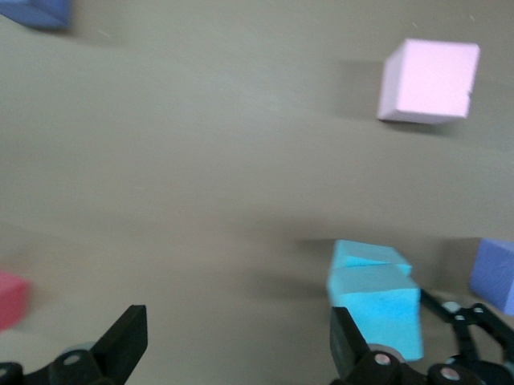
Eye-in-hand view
Q: How far away is the purple cube at [491, 282] from the hand's fingertips?
A: 287mm.
